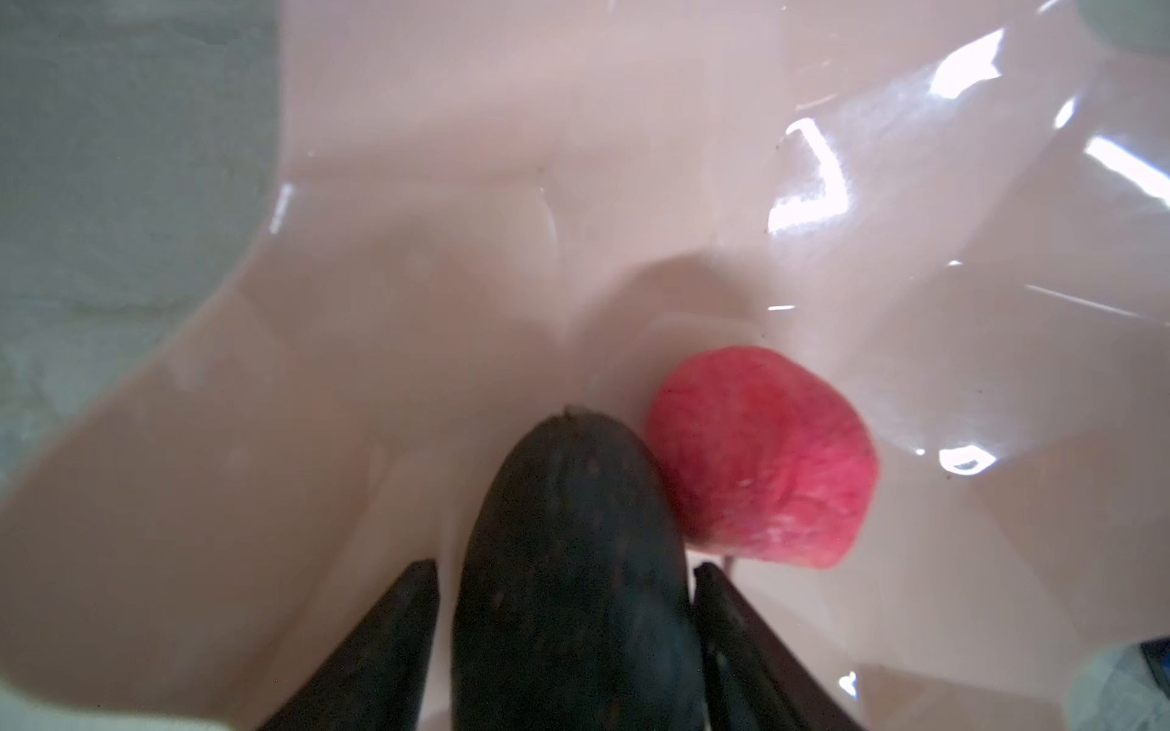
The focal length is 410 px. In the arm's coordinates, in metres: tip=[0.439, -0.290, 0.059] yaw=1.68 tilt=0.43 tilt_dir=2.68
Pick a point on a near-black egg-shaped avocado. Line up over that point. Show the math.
Near-black egg-shaped avocado: at (571, 571)
Where the gripper would land: (559, 590)
Error right in the image ≈ -0.002 m
Error up in the image ≈ 0.016 m
Image right, in the arm's axes = (cos(yaw), sin(yaw)) = (cos(1.68), sin(1.68)) = (-0.109, 0.994)
Image up, in the arm's axes = (-sin(yaw), cos(yaw)) = (-0.994, -0.109)
Move = error right × image right + error up × image up = -0.002 × (-0.109, 0.994) + 0.016 × (-0.994, -0.109) = (-0.016, -0.004) m
Target = tip + move = (0.439, -0.290) + (-0.016, -0.004) = (0.423, -0.294) m
Length of the move = √((-0.016)² + (-0.004)²) = 0.016 m
Lined up before the move (within 0.02 m)? 0.016 < 0.02, so yes
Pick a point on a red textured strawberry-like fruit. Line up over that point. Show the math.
Red textured strawberry-like fruit: at (760, 461)
Where the gripper would land: (559, 590)
Error right in the image ≈ 0.040 m
Error up in the image ≈ 0.030 m
Image right, in the arm's axes = (cos(yaw), sin(yaw)) = (cos(1.68), sin(1.68)) = (-0.109, 0.994)
Image up, in the arm's axes = (-sin(yaw), cos(yaw)) = (-0.994, -0.109)
Move = error right × image right + error up × image up = 0.040 × (-0.109, 0.994) + 0.030 × (-0.994, -0.109) = (-0.034, 0.036) m
Target = tip + move = (0.439, -0.290) + (-0.034, 0.036) = (0.405, -0.254) m
Length of the move = √((-0.034)² + 0.036²) = 0.050 m
Lined up before the move (within 0.02 m)? 0.050 ≥ 0.02, so no
